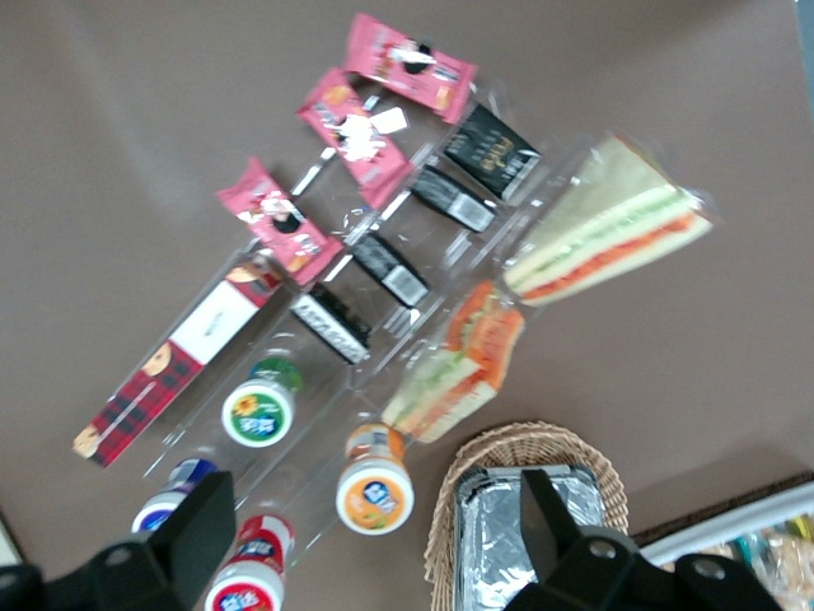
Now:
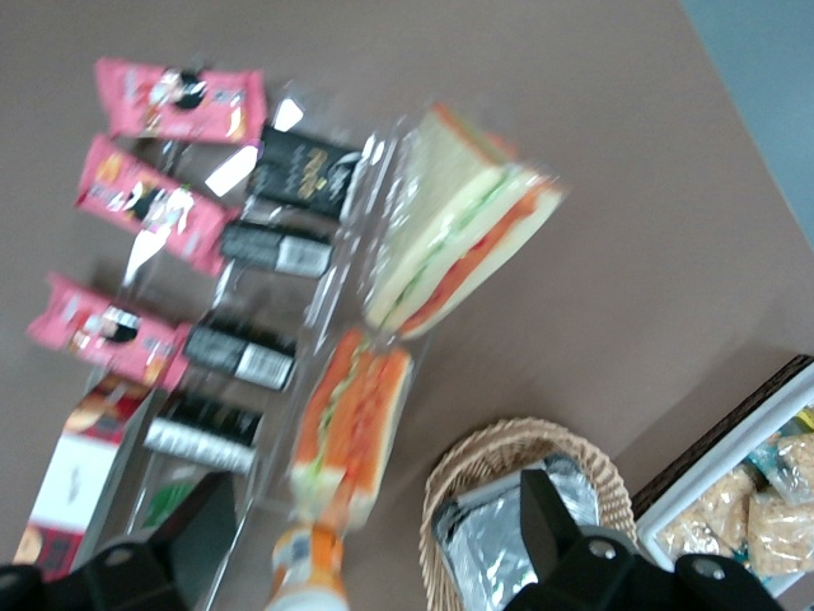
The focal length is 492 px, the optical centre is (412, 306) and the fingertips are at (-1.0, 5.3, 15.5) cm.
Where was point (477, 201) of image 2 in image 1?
[644, 209]
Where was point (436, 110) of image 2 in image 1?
[619, 139]
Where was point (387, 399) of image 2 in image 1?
[507, 337]
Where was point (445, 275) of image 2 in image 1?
[588, 261]
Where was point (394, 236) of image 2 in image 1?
[555, 218]
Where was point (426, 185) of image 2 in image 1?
[600, 187]
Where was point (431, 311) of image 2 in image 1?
[560, 287]
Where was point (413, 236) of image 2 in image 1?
[577, 221]
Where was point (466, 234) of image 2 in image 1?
[624, 231]
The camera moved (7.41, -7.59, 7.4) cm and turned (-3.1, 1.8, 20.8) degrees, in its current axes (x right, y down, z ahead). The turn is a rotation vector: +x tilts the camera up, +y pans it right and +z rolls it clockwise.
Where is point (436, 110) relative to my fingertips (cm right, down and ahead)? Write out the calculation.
Match in image 1: (619, 139)
Lens distortion: small
Without the rotation = (619, 139) rotated by (3.1, -1.8, -20.8) degrees = (528, 50)
Parallax in x = 528 - 436 = 92 px
Pixels from centre = 528 - 412 = 116 px
Depth = (focal length * move right - pixels from centre * move ahead) / parallax = (492 * 7.41 - 116 * 7.4) / 92 = (3645.72 - 858.4) / 92 = 2787.32 / 92 = 30.3 cm
Right of the camera = (x - centre x) * depth / focal length = (436 - 412) * 30.3 / 492 = 1.5 cm
Down from the camera = (y - centre y) * depth / focal length = (110 - 306) * 30.3 / 492 = -12.1 cm
From the fingertips = (right, down, depth) - fingertips = (1.5, -12.1, 30.3) - (-1.0, 5.3, 15.5) = (2.5, -17.4, 14.8) cm
Between the fingers? no
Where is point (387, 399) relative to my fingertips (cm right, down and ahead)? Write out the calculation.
Match in image 1: (507, 337)
Lens distortion: small
Without the rotation = (507, 337) rotated by (3.1, -1.8, -20.8) degrees = (491, 278)
Parallax in y = 278 - 399 = -121 px
Pixels from centre = 278 - 306 = -28 px
Depth = (focal length * move down - pixels from centre * move ahead) / parallax = (492 * (-7.59) - (-28) * 7.4) / (-121) = (-3734.28 - (-207.2)) / (-121) = -3527.08 / (-121) = 29.1 cm
Right of the camera = (x - centre x) * depth / focal length = (387 - 412) * 29.1 / 492 = -1.5 cm
Down from the camera = (y - centre y) * depth / focal length = (399 - 306) * 29.1 / 492 = 5.5 cm
From the fingertips = (right, down, depth) - fingertips = (-1.5, 5.5, 29.1) - (-1.0, 5.3, 15.5) = (-0.5, 0.2, 13.6) cm
Between the fingers? no
